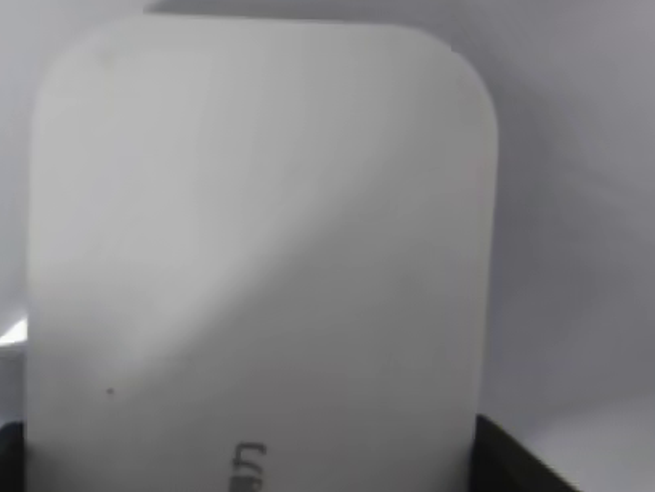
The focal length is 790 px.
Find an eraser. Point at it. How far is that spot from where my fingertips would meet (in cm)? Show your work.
Where the fingertips would meet: pixel (241, 472), depth ≈ 12.1 cm
Eraser: pixel (254, 320), depth ≈ 10.3 cm
Forward = object depth - fingertip depth = 10.3 - 12.1 = -1.8 cm
Right of the fingertips ≈ 0.2 cm
Down from the fingertips ≈ -2.4 cm
Straight-line distance = sqrt(forward^2 + right^2 + down^2) = sqrt((-1.8)^2 + 0.2^2 + (-2.4)^2) = 3.0 cm
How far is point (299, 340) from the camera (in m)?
0.10
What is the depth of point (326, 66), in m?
0.10
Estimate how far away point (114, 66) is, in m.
0.10
